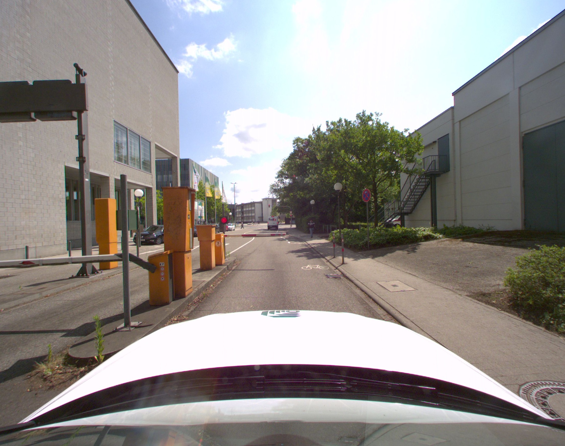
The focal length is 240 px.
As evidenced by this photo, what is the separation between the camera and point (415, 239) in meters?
11.0

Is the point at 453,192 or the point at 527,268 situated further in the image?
the point at 453,192

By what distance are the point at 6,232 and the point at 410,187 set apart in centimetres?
2213

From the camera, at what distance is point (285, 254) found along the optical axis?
1110cm

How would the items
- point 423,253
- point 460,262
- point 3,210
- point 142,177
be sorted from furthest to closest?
point 142,177 > point 3,210 > point 423,253 > point 460,262

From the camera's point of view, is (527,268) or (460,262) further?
(460,262)

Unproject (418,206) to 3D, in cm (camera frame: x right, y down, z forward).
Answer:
(1027, -122, 1821)

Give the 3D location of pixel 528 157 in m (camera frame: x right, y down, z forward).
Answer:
(10.44, -2.78, 10.29)

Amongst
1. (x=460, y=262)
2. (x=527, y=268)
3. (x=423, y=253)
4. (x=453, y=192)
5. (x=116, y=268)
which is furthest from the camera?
(x=453, y=192)

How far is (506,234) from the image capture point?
31.5ft

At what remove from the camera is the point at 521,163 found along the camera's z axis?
10.6 metres

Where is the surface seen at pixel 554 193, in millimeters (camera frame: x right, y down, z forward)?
(10500, -1122, 9399)

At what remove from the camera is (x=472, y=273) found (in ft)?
18.4

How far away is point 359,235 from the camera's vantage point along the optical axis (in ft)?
39.0

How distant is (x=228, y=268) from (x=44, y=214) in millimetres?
10857

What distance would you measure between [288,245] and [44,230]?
12.8 meters

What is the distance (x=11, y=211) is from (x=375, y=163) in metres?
17.2

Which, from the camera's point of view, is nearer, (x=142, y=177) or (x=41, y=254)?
(x=41, y=254)

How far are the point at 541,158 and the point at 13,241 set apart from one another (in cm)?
2246

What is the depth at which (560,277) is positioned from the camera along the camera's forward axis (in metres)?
3.41

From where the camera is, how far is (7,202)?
388 inches

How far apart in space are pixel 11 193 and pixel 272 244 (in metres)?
12.9

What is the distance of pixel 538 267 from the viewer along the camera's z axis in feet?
12.0
